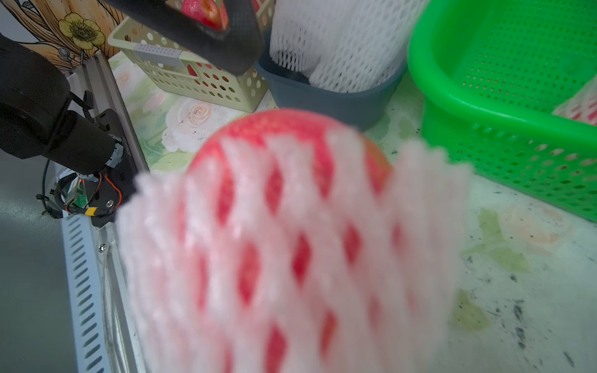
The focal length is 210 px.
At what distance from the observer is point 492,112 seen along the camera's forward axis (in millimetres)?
116

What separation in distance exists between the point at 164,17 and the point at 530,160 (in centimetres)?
22.4

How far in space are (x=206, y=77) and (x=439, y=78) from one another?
0.805ft

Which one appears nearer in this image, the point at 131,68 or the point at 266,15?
the point at 266,15

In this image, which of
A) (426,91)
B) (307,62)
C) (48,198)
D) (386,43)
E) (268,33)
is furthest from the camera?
(48,198)

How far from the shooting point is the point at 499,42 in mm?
244

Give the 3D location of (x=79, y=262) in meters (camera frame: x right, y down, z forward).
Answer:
(-0.262, 0.077, 0.255)

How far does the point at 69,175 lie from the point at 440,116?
0.449 m

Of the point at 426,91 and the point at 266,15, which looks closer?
the point at 426,91

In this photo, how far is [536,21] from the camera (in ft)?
0.802

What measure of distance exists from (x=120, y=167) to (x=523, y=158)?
42.2cm

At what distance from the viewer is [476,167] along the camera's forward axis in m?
0.183

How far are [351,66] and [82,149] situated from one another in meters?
0.321

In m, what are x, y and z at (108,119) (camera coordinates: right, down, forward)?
(-0.295, -0.113, 0.335)

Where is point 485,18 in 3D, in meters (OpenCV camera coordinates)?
(0.229, -0.196, 0.249)

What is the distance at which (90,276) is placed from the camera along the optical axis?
0.244m

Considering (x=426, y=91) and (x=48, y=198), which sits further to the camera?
(x=48, y=198)

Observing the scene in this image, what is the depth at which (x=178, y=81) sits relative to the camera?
0.297m

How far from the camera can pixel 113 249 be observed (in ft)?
0.824

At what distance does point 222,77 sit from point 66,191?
265 mm

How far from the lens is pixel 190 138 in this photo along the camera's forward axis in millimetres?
292

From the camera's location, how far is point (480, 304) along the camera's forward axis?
0.535 feet

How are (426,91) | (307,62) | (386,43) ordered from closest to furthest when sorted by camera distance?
(426,91) < (386,43) < (307,62)
